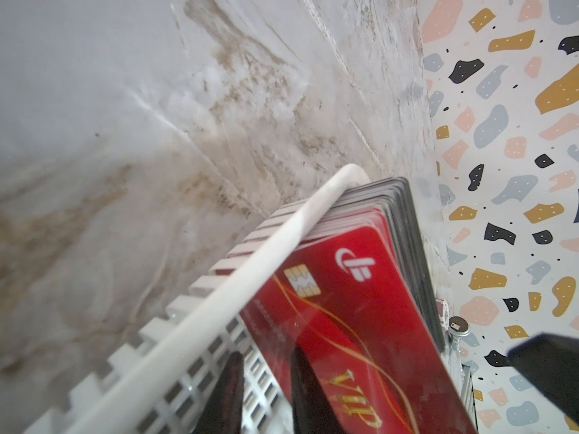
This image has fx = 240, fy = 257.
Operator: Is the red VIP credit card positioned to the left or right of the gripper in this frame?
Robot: Right
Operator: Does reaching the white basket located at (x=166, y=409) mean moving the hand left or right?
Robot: Left
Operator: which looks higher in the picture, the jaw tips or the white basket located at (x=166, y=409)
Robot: The jaw tips
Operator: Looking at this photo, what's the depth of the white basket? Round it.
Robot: 8 cm
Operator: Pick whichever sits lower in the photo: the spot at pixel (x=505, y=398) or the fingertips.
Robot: The spot at pixel (x=505, y=398)
